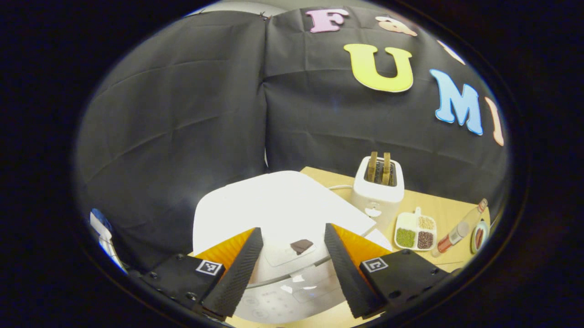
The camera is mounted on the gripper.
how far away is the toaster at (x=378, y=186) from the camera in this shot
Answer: Around 31.3 centimeters.
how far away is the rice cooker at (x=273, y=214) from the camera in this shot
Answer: Around 19.6 centimeters.
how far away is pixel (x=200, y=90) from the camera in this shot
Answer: Around 51.9 centimeters.
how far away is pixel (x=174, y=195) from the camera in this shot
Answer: Around 55.3 centimeters.
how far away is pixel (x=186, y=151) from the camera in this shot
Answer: Around 57.1 centimeters.
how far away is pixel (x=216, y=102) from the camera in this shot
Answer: Around 61.6 centimeters.
